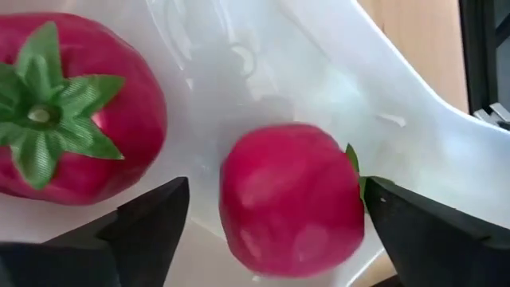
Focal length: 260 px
Need to move the gripper away from the green calyx @ column 72, row 104 — which way sideways should it go? Answer: Right
To reach the round red fruit @ column 291, row 200, which way would the green calyx @ column 72, row 104 need to slide across the image, right or left? Answer: Right
Which vertical direction in the image is the round red fruit @ column 291, row 200 from the green calyx @ column 72, row 104? Answer up or down. Answer: Down
